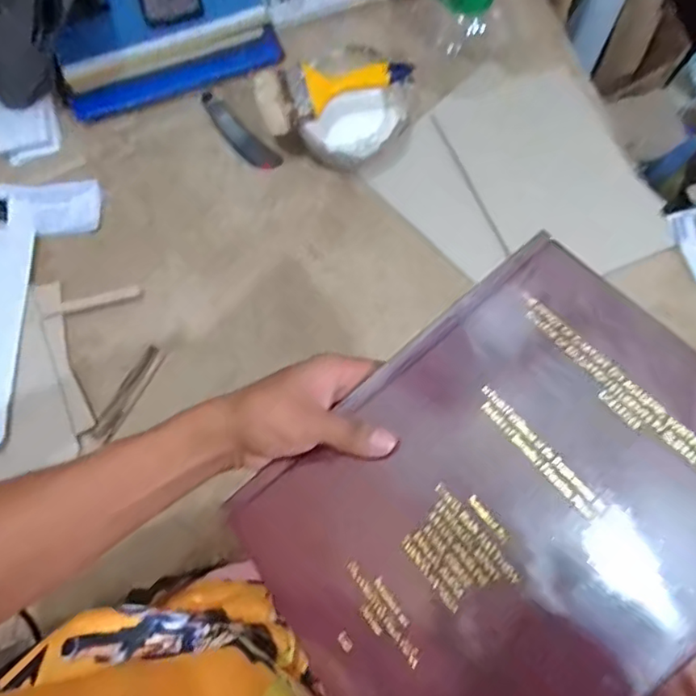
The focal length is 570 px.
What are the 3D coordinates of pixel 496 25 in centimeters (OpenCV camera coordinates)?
(20.0, -43.3, 76.0)

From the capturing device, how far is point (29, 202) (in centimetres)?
73.3

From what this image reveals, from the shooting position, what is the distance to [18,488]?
354mm

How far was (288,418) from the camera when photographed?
1.138 feet

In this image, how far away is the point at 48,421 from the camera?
2.181 feet

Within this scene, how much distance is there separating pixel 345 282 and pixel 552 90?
37.8 cm

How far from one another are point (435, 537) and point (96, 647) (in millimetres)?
249

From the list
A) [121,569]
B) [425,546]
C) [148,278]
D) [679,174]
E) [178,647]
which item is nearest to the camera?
[425,546]

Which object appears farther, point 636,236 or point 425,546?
point 636,236

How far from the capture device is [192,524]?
2.205 ft

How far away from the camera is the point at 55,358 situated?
68.4 centimetres

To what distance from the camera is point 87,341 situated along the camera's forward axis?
69.8 cm

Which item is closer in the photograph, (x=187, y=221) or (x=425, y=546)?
(x=425, y=546)

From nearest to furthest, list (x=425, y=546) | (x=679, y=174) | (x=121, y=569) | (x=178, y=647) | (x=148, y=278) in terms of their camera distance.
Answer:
(x=425, y=546) → (x=178, y=647) → (x=121, y=569) → (x=148, y=278) → (x=679, y=174)

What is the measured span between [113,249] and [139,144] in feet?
0.512

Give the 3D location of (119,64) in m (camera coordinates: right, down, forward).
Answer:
(-0.304, -0.376, 0.753)

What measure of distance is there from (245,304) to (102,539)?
37.8 cm

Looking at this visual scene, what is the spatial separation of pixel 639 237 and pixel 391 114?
360mm

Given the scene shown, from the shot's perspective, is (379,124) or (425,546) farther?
(379,124)

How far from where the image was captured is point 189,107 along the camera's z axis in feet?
2.537

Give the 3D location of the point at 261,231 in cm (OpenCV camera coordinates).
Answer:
(-11.2, -15.0, 73.0)

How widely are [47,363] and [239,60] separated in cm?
47.3

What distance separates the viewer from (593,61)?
3.589 feet
